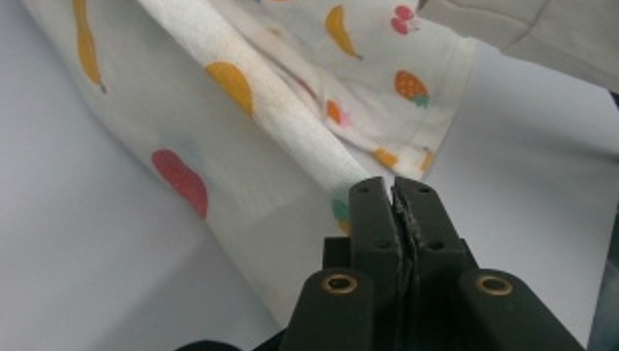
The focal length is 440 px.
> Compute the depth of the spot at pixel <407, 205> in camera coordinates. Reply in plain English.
Seen from the camera, the spot at pixel <407, 205> lies at a depth of 10 centimetres.
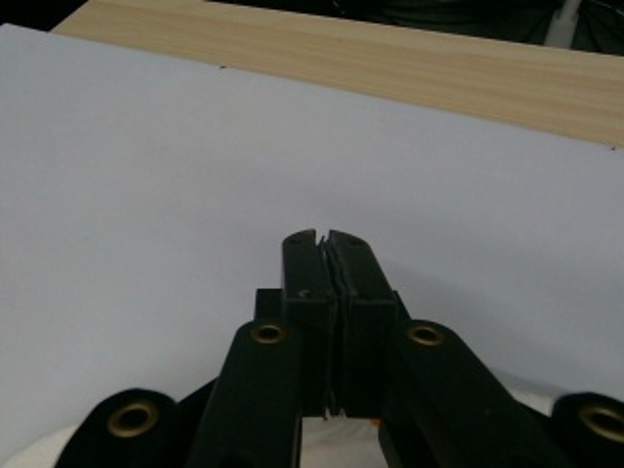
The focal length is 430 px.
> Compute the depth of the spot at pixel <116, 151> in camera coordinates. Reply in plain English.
Seen from the camera, the spot at pixel <116, 151> lies at a depth of 22 centimetres.
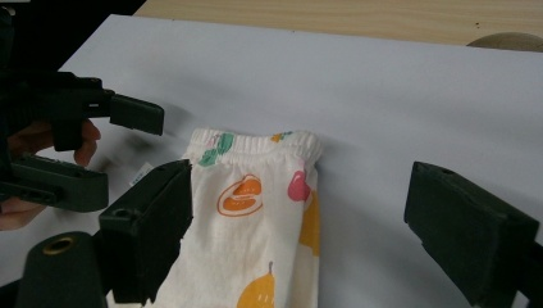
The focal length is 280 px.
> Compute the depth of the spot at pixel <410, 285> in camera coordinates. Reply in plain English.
Seen from the camera, the spot at pixel <410, 285> lies at a depth of 12 centimetres.
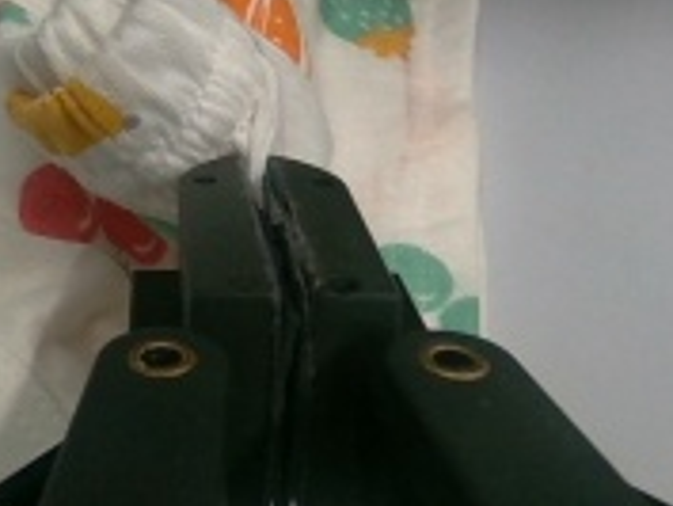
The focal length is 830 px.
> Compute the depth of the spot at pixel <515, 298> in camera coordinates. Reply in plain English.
Seen from the camera, the spot at pixel <515, 298> lies at a depth of 17 centimetres.
